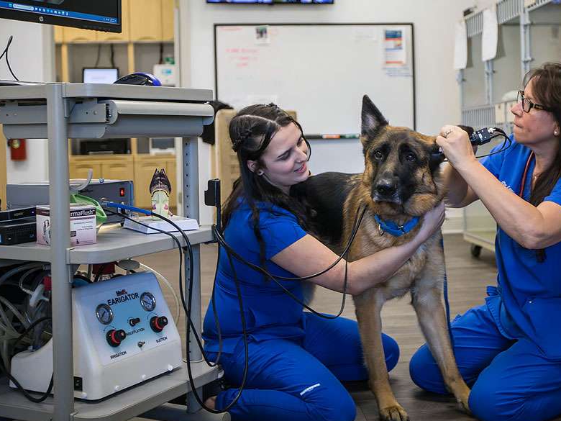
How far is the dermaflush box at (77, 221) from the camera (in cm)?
139.4
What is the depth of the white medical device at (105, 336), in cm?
149.2
